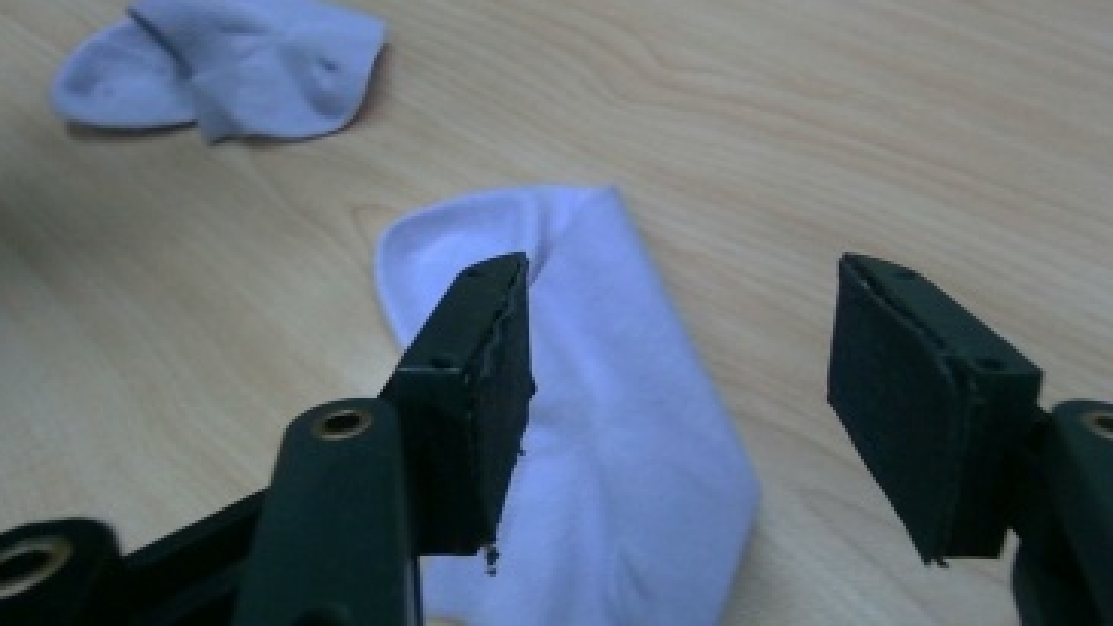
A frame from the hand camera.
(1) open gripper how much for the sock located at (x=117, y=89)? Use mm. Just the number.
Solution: 44
